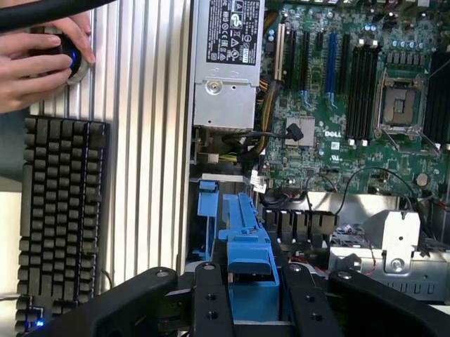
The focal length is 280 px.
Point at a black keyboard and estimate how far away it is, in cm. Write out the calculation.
Position in the image: (65, 156)
Edges: (20, 225), (99, 229)
Size in the image = √((99 - 20)² + (229 - 225)²) = 79 px
True size ≈ 12.4 cm
Depth = focal length × true size / size in the image = 280 × 12.4 / 79 = 43.9 cm
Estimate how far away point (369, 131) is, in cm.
43.6
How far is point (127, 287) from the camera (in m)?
0.092
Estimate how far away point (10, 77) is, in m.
0.339
